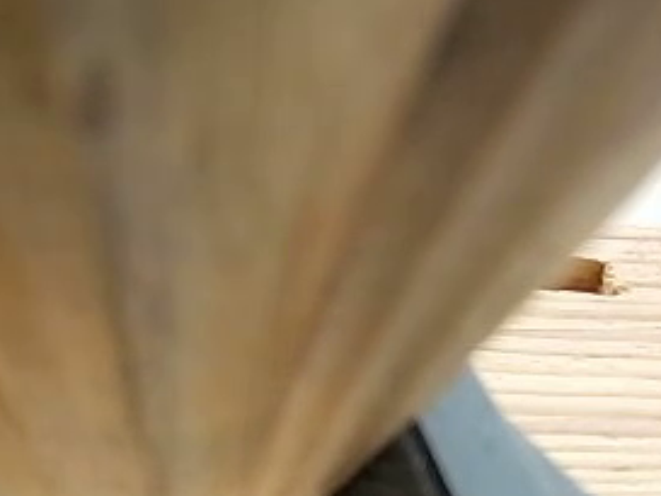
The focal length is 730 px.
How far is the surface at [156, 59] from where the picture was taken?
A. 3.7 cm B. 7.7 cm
A. 3.7 cm
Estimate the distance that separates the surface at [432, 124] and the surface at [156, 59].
1.6 cm
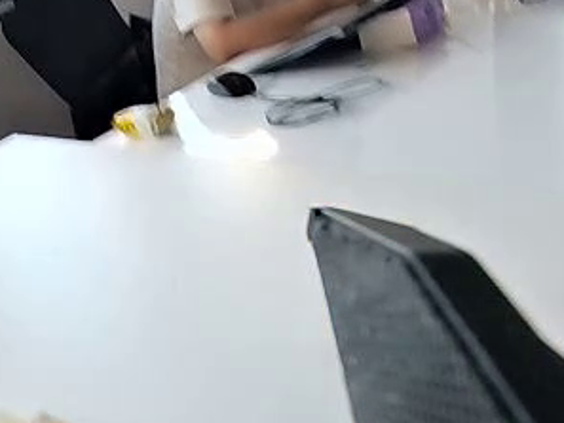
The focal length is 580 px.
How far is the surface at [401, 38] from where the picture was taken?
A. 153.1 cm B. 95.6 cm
B. 95.6 cm
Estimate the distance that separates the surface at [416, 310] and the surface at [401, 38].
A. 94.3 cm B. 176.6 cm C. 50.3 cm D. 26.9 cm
A. 94.3 cm
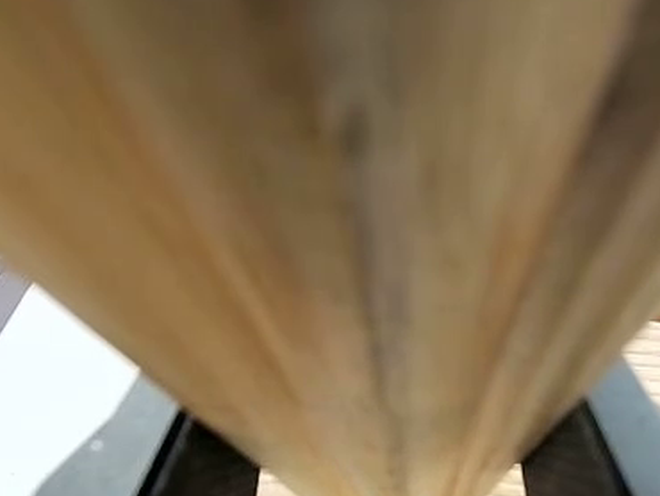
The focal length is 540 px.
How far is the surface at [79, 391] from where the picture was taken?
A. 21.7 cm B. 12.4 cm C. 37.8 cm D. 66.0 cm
A. 21.7 cm
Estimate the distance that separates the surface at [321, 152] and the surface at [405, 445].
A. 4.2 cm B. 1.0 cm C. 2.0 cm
A. 4.2 cm
